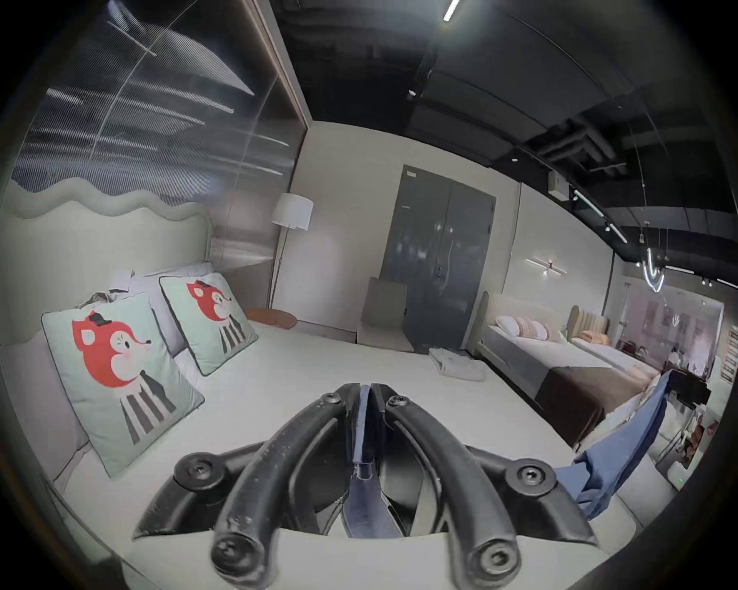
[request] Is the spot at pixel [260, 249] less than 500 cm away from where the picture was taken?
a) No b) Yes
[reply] b
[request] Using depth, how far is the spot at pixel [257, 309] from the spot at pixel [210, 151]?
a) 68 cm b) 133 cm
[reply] b
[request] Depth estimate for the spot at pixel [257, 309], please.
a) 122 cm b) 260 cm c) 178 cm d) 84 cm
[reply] c
